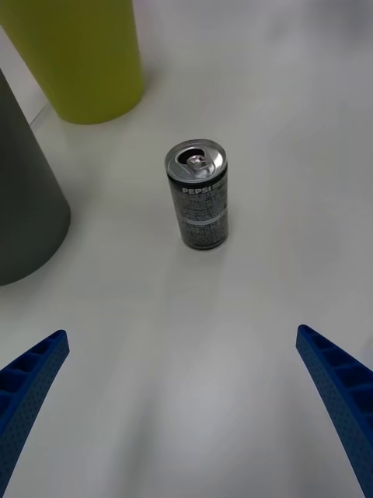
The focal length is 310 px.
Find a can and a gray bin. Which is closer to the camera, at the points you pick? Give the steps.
Can: at (198, 194), depth ≈ 25.1 cm
Gray bin: at (23, 201), depth ≈ 28.3 cm
Compare the depths: 25.1 < 28.3
Closer: can
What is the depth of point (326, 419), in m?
0.231
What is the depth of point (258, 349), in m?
0.264
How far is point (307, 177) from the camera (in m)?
0.363
